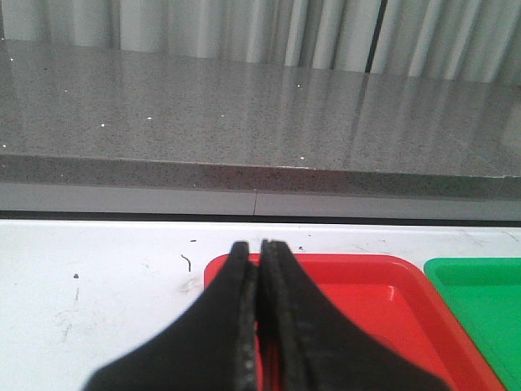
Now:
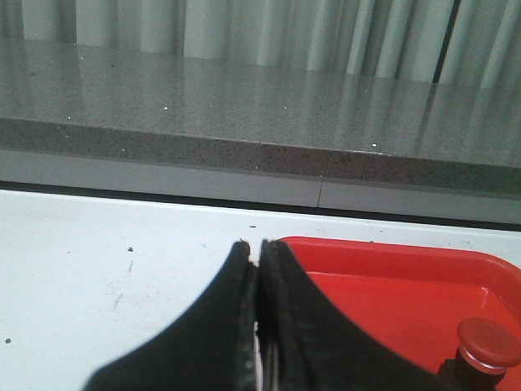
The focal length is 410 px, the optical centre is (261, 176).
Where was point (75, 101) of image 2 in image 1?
[9, 121]
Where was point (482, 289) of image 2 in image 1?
[389, 287]
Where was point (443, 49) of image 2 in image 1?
[374, 40]
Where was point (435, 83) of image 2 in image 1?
[367, 73]
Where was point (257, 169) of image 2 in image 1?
[195, 186]
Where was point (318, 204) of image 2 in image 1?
[254, 212]
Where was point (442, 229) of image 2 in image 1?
[363, 229]
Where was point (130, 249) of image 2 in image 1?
[76, 276]
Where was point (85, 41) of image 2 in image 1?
[13, 34]
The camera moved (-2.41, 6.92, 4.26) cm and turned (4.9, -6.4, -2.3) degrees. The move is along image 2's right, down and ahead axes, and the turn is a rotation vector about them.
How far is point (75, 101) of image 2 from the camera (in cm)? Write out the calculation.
Match in image 1: (9, 121)
Lens distortion: small
With the camera's turn undone = (9, 121) rotated by (-4.9, 6.4, 2.3) degrees = (72, 150)
Shift in y = 150 − 101 = 49 px
Pixels from centre = 150 − 176 = -26 px
Depth = (focal length × move down − pixels from centre × move ahead) / shift = (410 × 6.92 − (-26) × 4.26) / 49 = (2837.2 − (-110.76)) / 49 = 2947.96 / 49 = 60.2 cm
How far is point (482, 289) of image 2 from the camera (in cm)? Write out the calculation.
Match in image 1: (389, 287)
Lens distortion: small
With the camera's turn undone = (389, 287) rotated by (-4.9, 6.4, 2.3) degrees = (440, 338)
Shift in y = 338 − 289 = 49 px
Pixels from centre = 338 − 176 = 162 px
Depth = (focal length × move down − pixels from centre × move ahead) / shift = (410 × 6.92 − 162 × 4.26) / 49 = (2837.2 − 690.12) / 49 = 2147.08 / 49 = 43.8 cm
